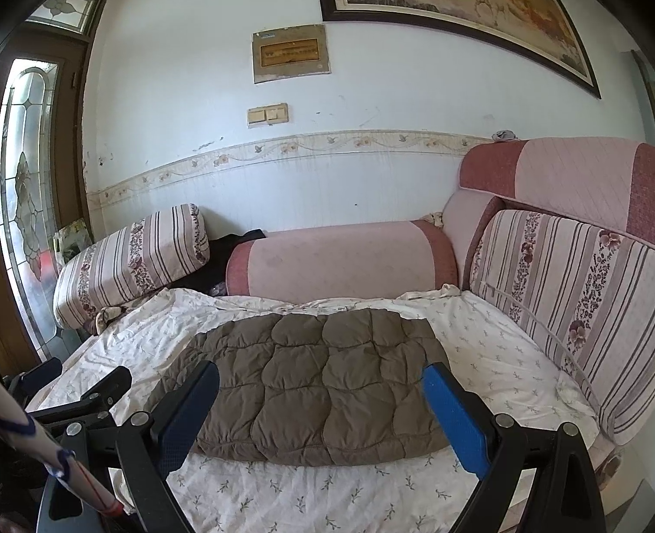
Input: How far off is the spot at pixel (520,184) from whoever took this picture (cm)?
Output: 61.4 cm
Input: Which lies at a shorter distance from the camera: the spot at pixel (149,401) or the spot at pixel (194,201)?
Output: The spot at pixel (149,401)
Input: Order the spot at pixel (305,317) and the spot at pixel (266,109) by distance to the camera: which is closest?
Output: The spot at pixel (305,317)
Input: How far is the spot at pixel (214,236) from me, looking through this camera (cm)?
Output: 112.3 cm
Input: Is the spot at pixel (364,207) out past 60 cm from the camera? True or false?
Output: True
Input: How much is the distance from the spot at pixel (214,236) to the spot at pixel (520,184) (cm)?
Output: 119.9 cm
